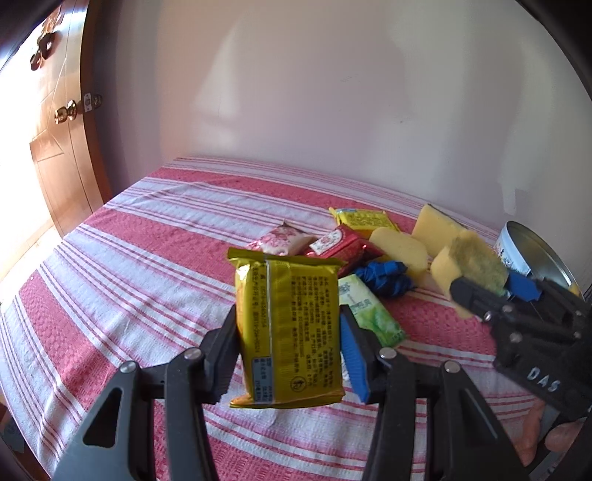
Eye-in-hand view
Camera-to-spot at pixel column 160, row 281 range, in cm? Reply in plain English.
Maybe 19.6cm.
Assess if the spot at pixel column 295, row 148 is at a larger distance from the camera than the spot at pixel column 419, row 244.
yes
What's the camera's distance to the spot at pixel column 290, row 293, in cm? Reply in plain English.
About 10.0cm.
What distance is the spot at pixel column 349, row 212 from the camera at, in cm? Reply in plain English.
27.3cm, roughly.
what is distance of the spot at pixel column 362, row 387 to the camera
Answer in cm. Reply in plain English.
The depth is 6.8cm.
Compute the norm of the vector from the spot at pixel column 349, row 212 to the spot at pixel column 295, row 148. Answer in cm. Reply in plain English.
Around 22.0cm, point to point.
